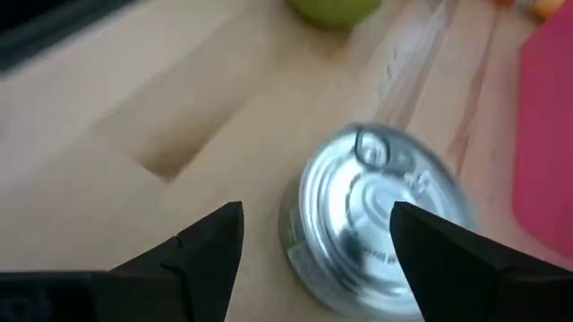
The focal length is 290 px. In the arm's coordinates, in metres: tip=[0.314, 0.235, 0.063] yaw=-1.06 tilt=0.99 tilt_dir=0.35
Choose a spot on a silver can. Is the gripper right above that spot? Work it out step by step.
Silver can: pixel (376, 227)
Going straight down, the gripper lands at: (309, 219)
Error right in the image ≈ 0.029 m
Error up in the image ≈ -0.001 m
Image right, in the arm's axes = (cos(yaw), sin(yaw)) = (cos(-1.06), sin(-1.06)) = (0.489, -0.872)
Image up, in the arm's axes = (-sin(yaw), cos(yaw)) = (0.872, 0.489)
Move = error right × image right + error up × image up = 0.029 × (0.489, -0.872) + (-0.001) × (0.872, 0.489) = (0.013, -0.026) m
New position = tip + move = (0.314, 0.235) + (0.013, -0.026) = (0.327, 0.209) m
Length of the move = √(0.013² + (-0.026)²) = 0.029 m
Lined up (within 0.02 m)? 0.029 ≥ 0.02, so no
